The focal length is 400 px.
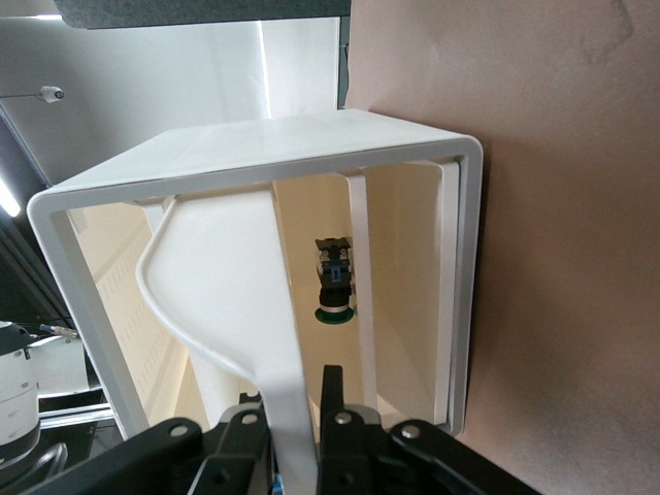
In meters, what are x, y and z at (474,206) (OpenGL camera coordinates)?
(0.101, 0.032, -0.285)

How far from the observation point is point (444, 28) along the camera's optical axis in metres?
0.316

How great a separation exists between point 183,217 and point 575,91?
0.213 meters

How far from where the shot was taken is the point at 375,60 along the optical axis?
0.510 metres

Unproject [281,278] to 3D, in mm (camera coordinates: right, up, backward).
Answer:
(-21, -11, -158)

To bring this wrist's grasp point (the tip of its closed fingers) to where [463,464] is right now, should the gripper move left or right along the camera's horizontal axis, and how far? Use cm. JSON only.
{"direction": "right", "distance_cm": 4.2}

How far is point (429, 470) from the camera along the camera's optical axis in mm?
100

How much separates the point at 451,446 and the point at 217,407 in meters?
0.254

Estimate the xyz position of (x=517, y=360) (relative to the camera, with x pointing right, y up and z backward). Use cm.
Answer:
(12.5, -7.4, -26.9)

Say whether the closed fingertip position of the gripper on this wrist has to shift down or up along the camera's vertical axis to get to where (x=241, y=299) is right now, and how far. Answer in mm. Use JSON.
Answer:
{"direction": "up", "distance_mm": 44}

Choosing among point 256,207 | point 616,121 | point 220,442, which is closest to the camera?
point 220,442

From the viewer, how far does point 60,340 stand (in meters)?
0.381

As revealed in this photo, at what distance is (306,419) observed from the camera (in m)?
0.120

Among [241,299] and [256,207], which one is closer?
[241,299]

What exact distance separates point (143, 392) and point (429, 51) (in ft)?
1.239

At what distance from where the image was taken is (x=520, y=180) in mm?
243

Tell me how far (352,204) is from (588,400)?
17.8cm

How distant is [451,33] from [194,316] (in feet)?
0.946

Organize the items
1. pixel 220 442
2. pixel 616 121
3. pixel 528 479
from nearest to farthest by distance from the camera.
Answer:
pixel 220 442, pixel 616 121, pixel 528 479

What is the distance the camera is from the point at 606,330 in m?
0.189

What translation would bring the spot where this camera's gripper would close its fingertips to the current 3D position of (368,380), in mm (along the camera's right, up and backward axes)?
(41, -48, -179)

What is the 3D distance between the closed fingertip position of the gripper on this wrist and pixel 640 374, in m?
0.145

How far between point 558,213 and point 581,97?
59mm

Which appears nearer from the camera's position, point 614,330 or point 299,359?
point 299,359

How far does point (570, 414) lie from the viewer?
8.69 inches

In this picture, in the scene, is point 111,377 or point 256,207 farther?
point 111,377

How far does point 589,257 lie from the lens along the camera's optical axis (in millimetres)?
195
